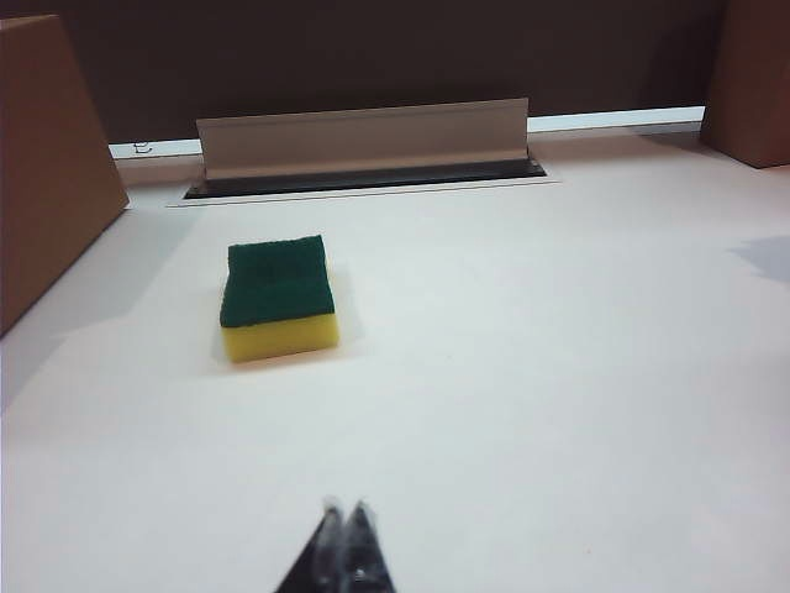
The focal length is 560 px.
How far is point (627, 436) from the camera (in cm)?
28.5
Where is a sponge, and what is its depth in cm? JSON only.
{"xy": [278, 305], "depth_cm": 35.2}
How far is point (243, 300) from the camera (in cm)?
35.7
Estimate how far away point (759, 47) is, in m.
0.541
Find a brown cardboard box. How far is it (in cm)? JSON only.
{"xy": [62, 190], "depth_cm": 45.8}
